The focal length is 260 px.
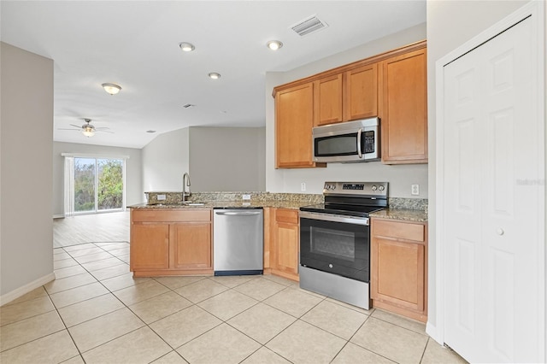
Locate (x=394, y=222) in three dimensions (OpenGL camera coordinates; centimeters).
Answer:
(102, -34, -218)

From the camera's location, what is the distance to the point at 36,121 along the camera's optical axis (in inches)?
113

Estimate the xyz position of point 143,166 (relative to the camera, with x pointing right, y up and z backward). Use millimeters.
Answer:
(-5110, 620, -10117)

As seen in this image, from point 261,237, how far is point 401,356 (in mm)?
1815

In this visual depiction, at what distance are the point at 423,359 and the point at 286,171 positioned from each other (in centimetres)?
249

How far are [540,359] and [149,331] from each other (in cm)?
240

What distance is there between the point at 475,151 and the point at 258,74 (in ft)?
9.48

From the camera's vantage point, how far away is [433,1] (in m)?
1.93

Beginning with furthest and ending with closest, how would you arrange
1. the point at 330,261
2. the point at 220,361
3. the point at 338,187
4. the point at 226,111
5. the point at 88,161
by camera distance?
the point at 88,161, the point at 226,111, the point at 338,187, the point at 330,261, the point at 220,361

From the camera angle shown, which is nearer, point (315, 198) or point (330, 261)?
point (330, 261)

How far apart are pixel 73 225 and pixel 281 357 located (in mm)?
7480

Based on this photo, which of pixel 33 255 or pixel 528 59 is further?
pixel 33 255

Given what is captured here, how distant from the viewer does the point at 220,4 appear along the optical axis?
217 cm

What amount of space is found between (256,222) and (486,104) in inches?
93.7

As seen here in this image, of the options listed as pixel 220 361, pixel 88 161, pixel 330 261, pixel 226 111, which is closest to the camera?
pixel 220 361

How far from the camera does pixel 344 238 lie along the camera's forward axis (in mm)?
2473

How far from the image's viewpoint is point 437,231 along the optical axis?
187 centimetres

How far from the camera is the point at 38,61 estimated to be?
9.59 ft

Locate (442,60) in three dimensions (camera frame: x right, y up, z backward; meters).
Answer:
(1.19, 0.86, -1.82)

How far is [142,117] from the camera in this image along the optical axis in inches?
238

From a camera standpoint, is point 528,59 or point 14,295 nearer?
point 528,59

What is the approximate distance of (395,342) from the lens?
6.13ft

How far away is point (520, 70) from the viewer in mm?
1329
